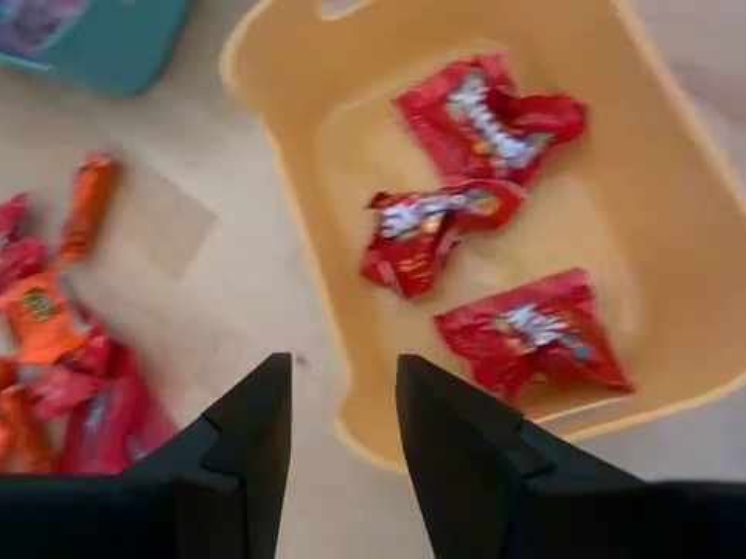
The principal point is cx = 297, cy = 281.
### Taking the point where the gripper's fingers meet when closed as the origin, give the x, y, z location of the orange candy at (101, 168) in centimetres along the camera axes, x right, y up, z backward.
[-13.7, 9.2, -20.9]

